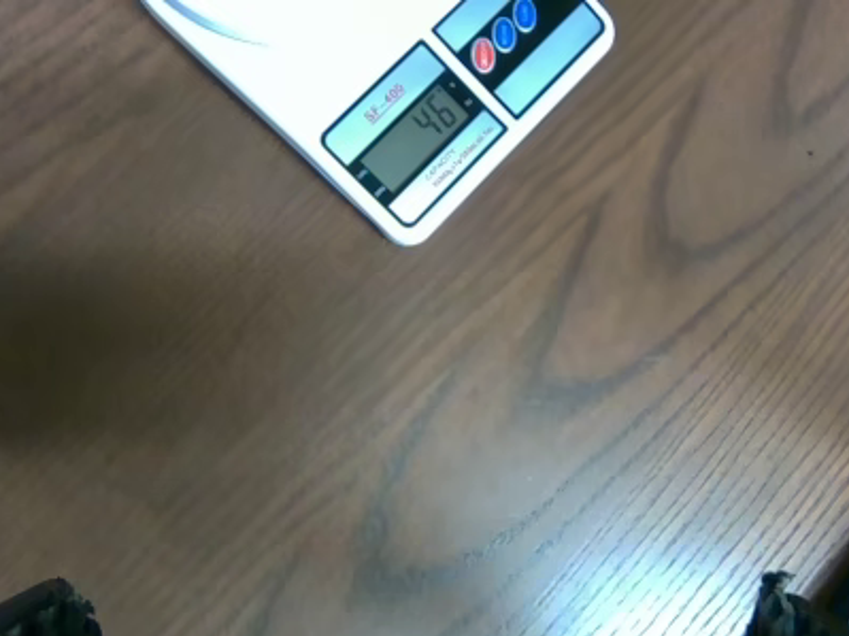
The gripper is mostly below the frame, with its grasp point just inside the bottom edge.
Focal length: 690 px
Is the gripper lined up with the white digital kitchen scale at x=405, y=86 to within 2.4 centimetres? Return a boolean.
false

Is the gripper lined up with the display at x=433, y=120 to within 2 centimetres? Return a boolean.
false

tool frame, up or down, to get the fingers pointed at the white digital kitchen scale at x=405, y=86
Move the gripper up.

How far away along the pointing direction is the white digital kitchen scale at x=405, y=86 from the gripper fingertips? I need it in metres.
Approx. 0.262 metres.

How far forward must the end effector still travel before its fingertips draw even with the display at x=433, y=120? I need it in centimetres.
I'd say 25.7 centimetres.

